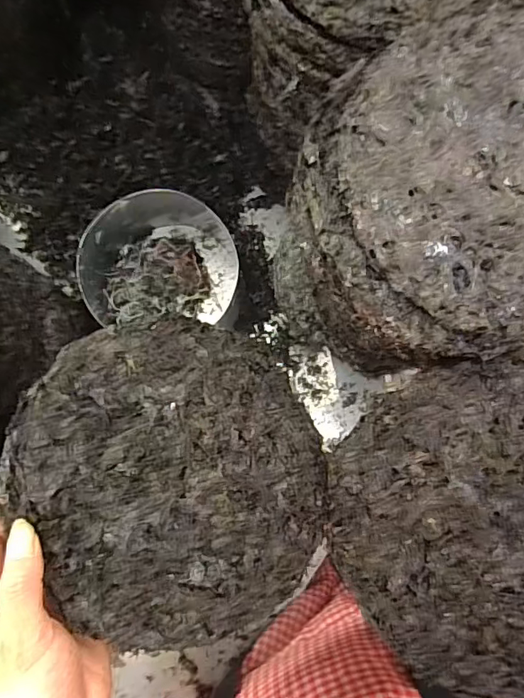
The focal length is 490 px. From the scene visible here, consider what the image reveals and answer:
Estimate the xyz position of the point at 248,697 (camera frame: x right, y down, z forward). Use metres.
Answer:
(-0.012, 0.308, 0.412)

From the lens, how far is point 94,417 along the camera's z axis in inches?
11.72

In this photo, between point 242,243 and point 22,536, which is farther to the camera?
point 242,243

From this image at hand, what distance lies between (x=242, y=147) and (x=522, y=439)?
1.789 ft

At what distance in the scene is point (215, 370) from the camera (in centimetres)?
33.6

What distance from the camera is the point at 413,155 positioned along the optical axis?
29.0 centimetres

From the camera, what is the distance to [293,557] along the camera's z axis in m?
0.310

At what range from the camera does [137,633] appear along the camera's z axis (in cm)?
27.4

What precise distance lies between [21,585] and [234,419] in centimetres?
14.8

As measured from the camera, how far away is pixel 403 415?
315mm

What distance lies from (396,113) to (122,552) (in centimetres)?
30.2

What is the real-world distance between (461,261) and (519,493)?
5.69 inches

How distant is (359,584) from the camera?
0.315 metres

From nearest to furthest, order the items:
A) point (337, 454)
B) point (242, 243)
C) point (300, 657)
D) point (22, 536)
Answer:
1. point (22, 536)
2. point (337, 454)
3. point (300, 657)
4. point (242, 243)

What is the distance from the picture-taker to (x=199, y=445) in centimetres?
31.4

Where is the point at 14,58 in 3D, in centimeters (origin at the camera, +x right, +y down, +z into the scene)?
(-28.1, -33.1, 62.5)

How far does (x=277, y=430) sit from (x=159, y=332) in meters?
0.103

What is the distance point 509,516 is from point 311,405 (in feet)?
1.185

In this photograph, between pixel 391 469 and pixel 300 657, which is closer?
pixel 391 469

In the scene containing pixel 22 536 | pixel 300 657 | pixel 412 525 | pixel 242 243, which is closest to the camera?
pixel 22 536

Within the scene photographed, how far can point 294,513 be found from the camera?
1.052 feet

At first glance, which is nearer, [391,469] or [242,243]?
[391,469]

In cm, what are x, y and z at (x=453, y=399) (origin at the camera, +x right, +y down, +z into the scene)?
(12.3, 3.3, 30.3)
